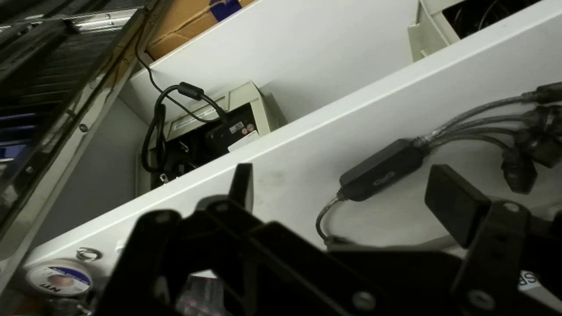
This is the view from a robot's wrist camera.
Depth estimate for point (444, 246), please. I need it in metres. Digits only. 0.29
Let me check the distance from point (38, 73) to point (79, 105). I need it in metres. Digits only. 0.19
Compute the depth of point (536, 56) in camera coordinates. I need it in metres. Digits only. 0.19
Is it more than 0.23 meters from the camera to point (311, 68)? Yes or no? yes
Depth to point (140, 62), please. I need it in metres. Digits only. 0.57
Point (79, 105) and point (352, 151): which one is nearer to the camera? point (352, 151)
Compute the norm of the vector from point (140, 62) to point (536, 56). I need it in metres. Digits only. 0.56
